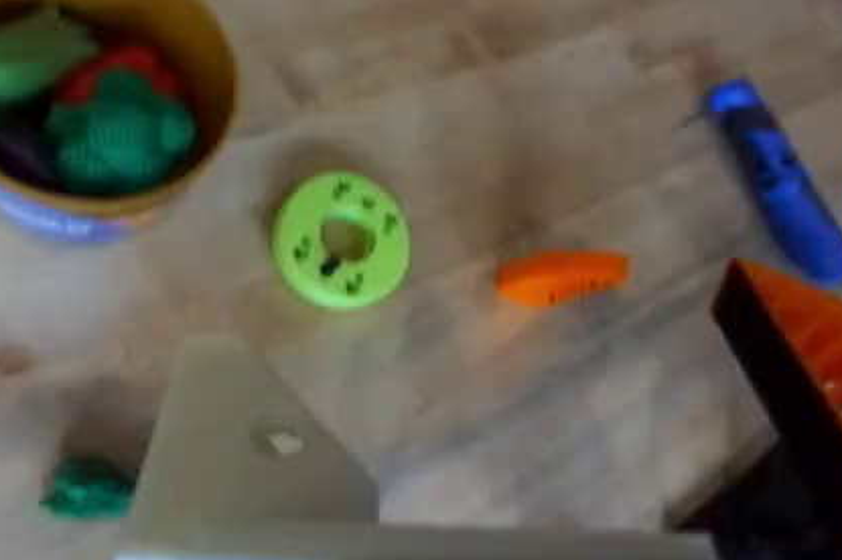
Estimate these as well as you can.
Tell me how long the blue screwdriver at (x=780, y=181) is, end to end.
A: 2 inches
B: 17 inches
C: 4 inches
D: 9 inches
Answer:
D
How far does the camera sit from the bucket at (x=76, y=84)?
A: 15 inches
B: 26 inches
C: 8 inches
Answer:
A
